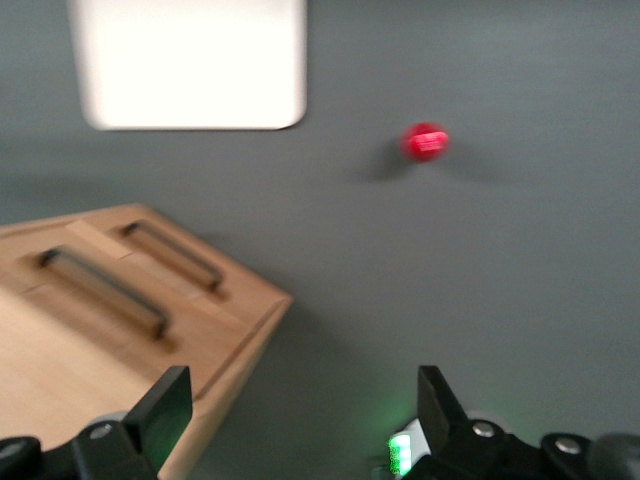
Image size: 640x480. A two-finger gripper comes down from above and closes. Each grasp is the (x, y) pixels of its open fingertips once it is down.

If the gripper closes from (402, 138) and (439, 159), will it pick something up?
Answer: Yes

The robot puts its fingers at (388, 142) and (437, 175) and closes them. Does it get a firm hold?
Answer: No

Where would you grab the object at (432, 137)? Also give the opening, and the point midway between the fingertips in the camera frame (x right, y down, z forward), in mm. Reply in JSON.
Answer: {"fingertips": [[423, 119], [424, 167]], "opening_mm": 68, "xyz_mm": [143, -139, 554]}

